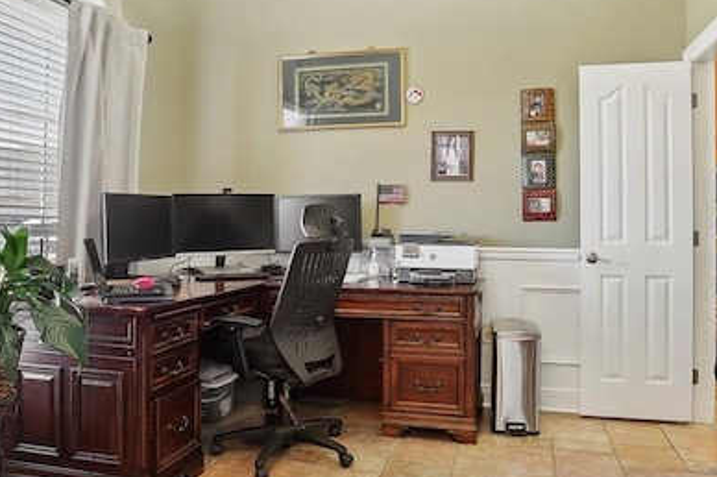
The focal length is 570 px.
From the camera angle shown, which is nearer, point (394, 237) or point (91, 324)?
point (91, 324)

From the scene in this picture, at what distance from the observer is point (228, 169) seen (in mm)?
3941

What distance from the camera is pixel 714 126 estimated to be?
3.11 meters

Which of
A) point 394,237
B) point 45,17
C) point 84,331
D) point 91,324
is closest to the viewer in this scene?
point 84,331

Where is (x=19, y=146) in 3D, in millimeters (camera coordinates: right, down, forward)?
(-1631, -444, 2856)

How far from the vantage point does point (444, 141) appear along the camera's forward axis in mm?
3540

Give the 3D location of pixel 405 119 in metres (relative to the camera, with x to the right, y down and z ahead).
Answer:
(0.31, -0.76, 3.60)

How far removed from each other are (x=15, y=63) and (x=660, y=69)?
3.34 m

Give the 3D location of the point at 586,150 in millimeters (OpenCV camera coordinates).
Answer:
(1323, -507, 3198)

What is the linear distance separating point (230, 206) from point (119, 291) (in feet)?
3.42

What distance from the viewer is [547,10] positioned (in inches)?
134

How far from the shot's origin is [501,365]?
3.06 m

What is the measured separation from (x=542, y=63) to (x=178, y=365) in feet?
8.70

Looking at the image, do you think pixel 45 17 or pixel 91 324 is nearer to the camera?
pixel 91 324

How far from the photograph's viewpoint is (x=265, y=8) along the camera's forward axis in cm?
387

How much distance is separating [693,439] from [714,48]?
2049 millimetres

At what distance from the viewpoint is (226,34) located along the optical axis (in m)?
3.94

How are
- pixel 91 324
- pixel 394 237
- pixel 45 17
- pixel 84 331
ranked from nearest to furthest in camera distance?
pixel 84 331 → pixel 91 324 → pixel 45 17 → pixel 394 237

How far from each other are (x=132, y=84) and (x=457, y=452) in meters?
2.66

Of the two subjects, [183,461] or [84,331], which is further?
[183,461]

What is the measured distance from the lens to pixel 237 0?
3921 mm

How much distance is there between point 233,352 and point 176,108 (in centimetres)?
190

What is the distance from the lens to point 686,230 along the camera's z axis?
306 cm
